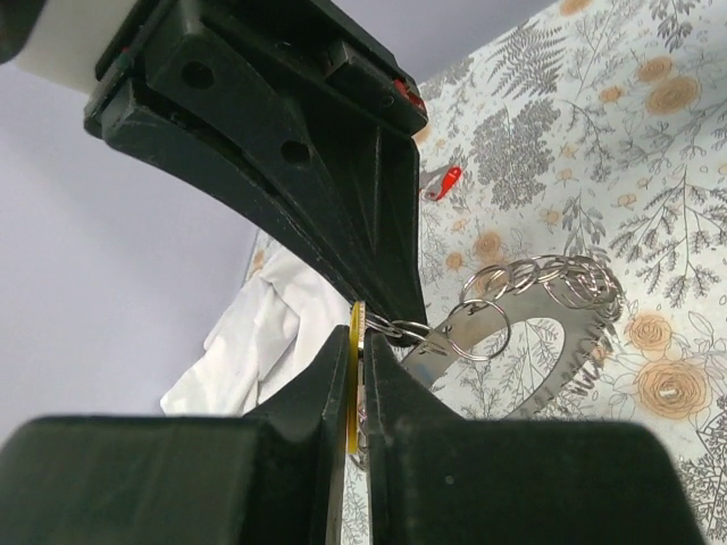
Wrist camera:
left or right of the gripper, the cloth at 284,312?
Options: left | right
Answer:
left
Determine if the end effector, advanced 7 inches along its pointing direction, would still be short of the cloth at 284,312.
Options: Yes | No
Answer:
Yes
